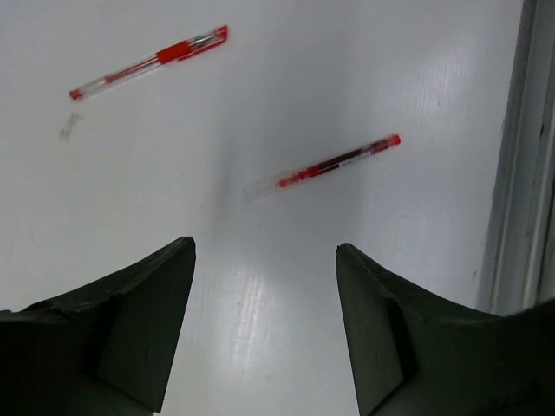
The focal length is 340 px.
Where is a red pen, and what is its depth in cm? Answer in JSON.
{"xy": [193, 47], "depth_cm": 29.8}
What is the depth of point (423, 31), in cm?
29.7
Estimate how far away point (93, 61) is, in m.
0.299
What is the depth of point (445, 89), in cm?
29.9
